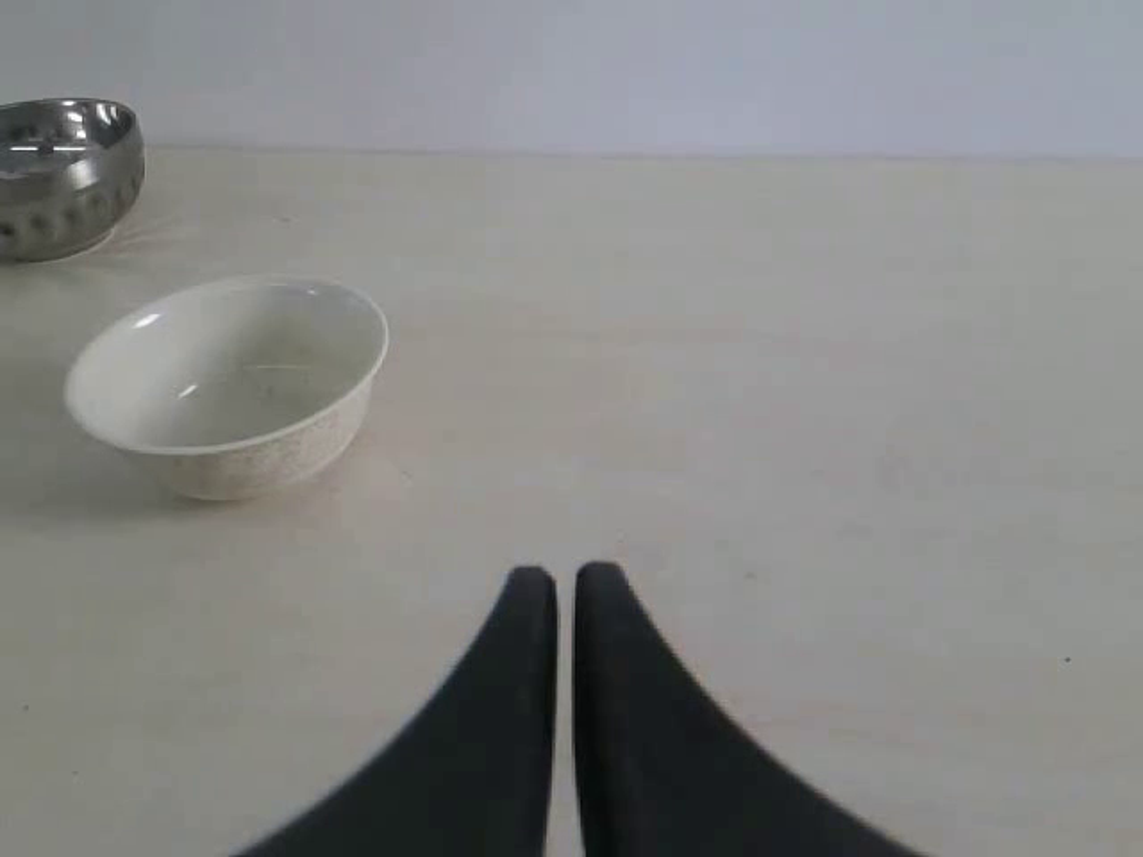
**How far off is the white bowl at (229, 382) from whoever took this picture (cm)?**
~43.3 centimetres

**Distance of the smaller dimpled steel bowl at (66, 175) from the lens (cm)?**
~51.0 centimetres

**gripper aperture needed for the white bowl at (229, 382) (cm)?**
~11.6 centimetres

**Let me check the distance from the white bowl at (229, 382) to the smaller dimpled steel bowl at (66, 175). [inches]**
~7.4 inches

